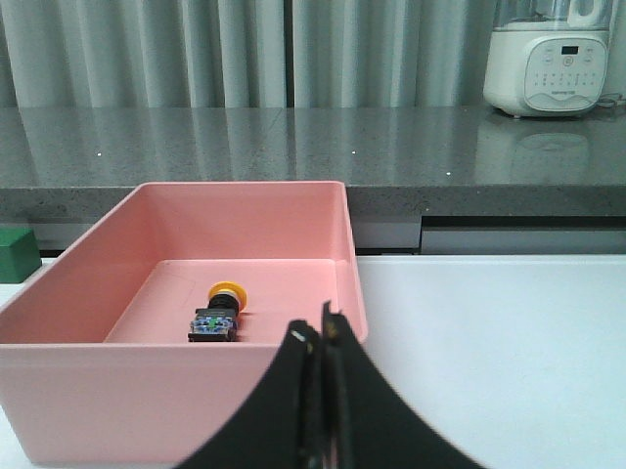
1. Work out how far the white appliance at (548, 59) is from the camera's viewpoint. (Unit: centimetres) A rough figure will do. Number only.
88
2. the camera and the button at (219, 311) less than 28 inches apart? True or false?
True
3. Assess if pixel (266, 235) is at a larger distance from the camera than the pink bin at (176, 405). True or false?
True
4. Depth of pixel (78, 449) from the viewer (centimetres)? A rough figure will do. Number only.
32
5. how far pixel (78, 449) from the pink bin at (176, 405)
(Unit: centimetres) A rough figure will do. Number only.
8
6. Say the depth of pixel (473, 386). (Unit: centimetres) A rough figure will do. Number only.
39
